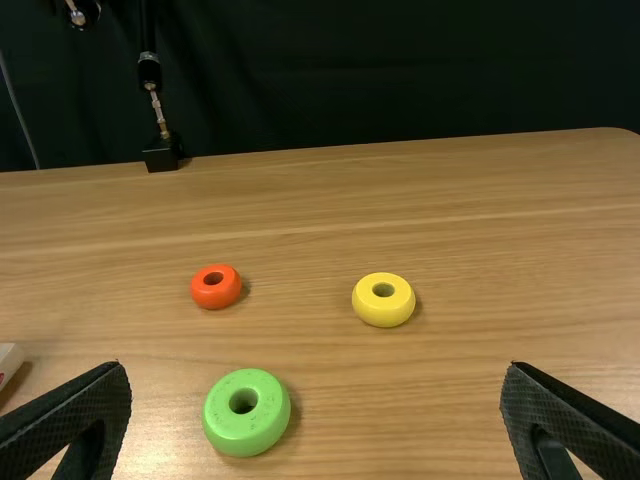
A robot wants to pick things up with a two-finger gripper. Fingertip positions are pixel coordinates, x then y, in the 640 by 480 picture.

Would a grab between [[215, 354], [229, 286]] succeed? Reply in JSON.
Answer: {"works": false, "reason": "finger_hits_object"}

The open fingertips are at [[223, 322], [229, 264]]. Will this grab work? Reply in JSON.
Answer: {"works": true}

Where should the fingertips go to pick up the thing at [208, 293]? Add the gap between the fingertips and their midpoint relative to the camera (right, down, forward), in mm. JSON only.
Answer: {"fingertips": [[181, 303], [254, 281]], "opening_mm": 64, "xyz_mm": [-83, 44, 339]}

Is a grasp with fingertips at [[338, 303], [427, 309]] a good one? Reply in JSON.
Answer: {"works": true}

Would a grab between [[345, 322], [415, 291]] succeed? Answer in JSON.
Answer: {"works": true}

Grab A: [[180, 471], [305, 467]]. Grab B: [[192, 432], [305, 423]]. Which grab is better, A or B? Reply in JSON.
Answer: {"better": "B", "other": "slips"}

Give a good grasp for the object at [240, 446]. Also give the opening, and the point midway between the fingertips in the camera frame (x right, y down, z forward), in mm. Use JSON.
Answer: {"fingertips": [[189, 442], [304, 394]], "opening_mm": 75, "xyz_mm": [-40, 110, 240]}

